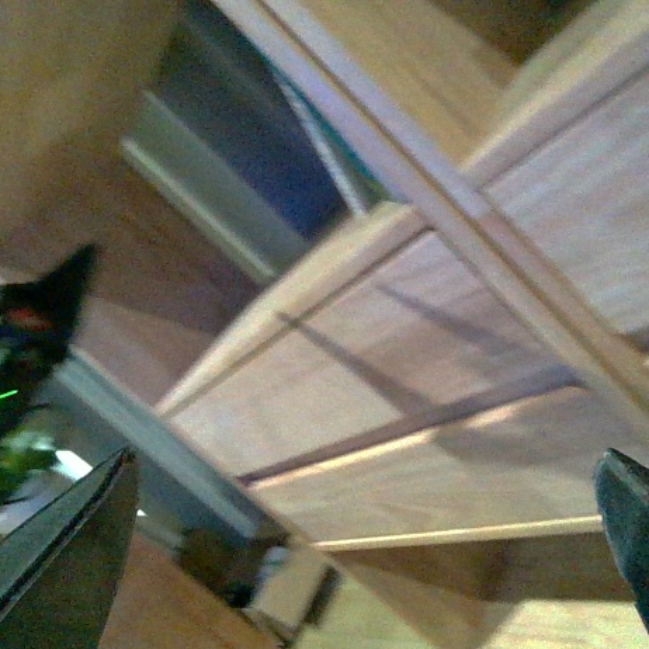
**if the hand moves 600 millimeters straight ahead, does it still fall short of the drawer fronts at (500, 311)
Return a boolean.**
False

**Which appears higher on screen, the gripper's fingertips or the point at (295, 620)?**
The gripper's fingertips.

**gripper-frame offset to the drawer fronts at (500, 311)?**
Right by 119 millimeters; down by 107 millimeters; forward by 275 millimeters.

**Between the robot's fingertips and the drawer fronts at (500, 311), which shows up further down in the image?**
The robot's fingertips.

